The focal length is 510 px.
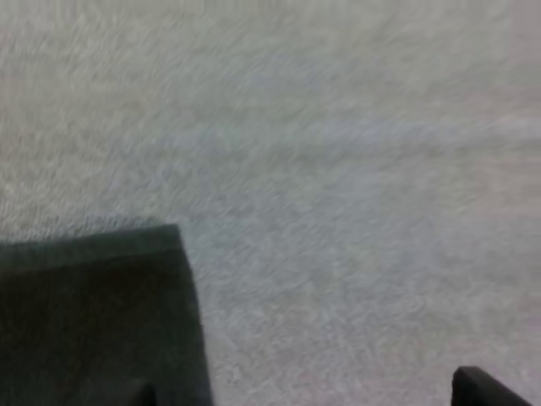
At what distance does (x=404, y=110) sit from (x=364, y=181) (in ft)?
0.160

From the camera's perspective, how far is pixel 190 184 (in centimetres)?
25.4

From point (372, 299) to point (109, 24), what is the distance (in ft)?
0.637

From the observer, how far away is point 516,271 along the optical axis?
31.7 cm

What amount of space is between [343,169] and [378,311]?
81mm

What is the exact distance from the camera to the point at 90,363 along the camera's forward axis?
19.5 centimetres

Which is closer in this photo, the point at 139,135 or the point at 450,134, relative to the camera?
the point at 139,135

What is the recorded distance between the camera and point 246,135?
265 millimetres

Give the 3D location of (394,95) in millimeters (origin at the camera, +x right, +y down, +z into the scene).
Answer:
(64, -67, 294)

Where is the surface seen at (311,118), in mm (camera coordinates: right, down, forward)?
(16, -50, 277)

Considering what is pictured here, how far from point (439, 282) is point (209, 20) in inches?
7.50

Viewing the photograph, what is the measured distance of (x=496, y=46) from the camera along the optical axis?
32.0cm

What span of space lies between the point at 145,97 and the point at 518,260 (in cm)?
23.7

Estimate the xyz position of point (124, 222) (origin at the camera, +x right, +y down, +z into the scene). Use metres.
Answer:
(-0.073, 0.005, 0.241)

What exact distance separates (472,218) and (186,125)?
0.176 meters

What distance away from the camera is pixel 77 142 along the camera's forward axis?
0.777 feet

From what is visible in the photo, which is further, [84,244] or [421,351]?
[421,351]

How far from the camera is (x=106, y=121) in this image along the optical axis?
0.794 feet

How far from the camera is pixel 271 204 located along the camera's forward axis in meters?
0.268

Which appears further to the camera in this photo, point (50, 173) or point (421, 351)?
point (421, 351)

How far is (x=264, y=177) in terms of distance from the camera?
0.268 meters
